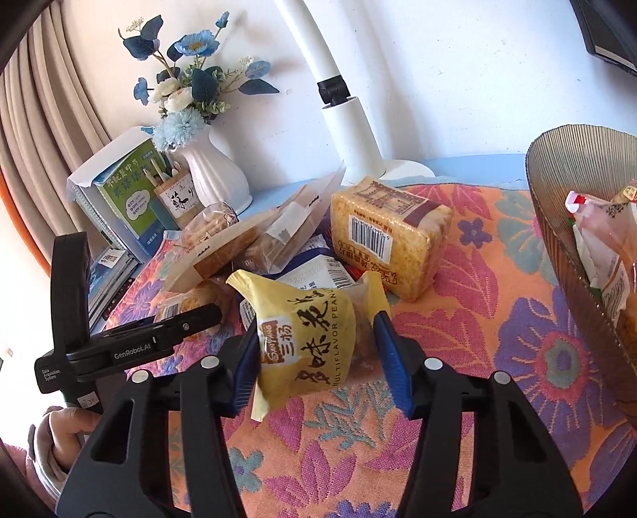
The estimated depth of the yellow peanut bag at (311, 342) from the camera is 10cm.
The depth at the white lamp post at (339, 111) is 23cm.
Looking through the camera, the yellow rice-cracker block at (386, 235) is about 14cm away.
The camera sees the point at (423, 93) at a depth of 25cm.
The distance of the yellow rice-cracker block at (386, 235) from the yellow peanut bag at (311, 342) is about 8cm.
